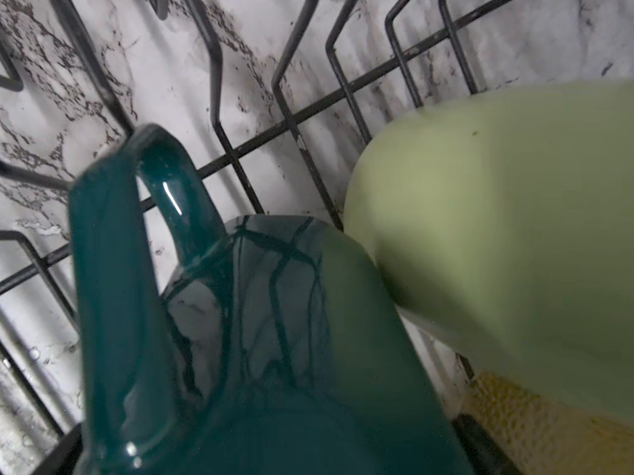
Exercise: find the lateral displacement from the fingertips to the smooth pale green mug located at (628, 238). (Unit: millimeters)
It comes to 62 mm right.
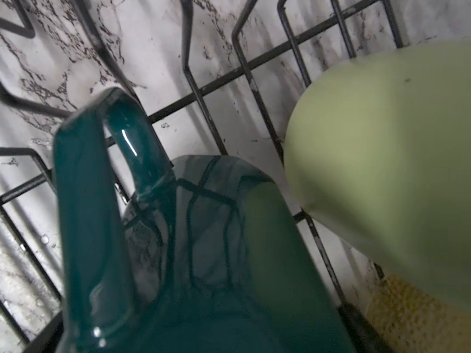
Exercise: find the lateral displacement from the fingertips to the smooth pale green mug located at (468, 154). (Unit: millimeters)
It comes to 62 mm right.
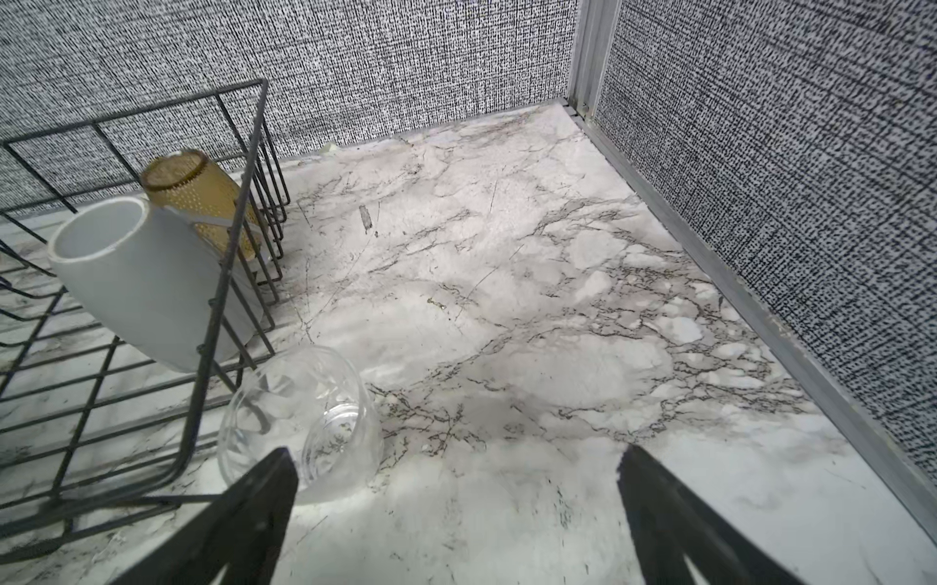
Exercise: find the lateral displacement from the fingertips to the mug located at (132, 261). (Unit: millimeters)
It comes to 172 mm left.
